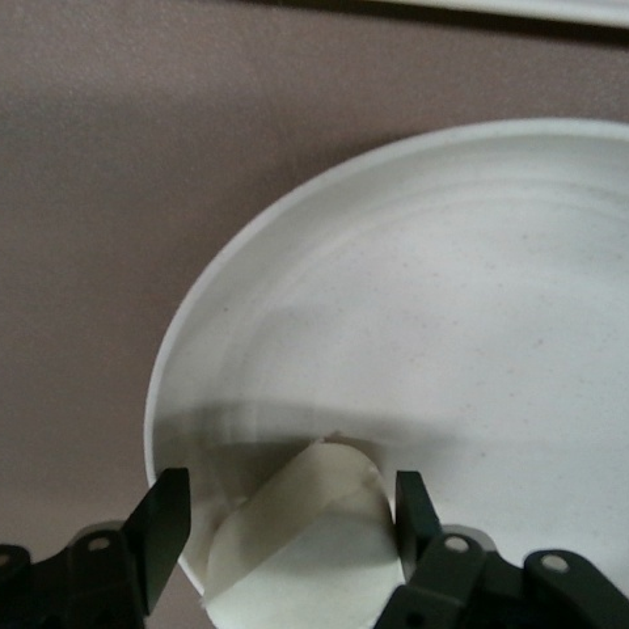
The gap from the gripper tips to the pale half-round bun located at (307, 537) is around 1.3 inches.
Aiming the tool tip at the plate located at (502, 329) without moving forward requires 2.4 inches to the right and 2.4 inches up.
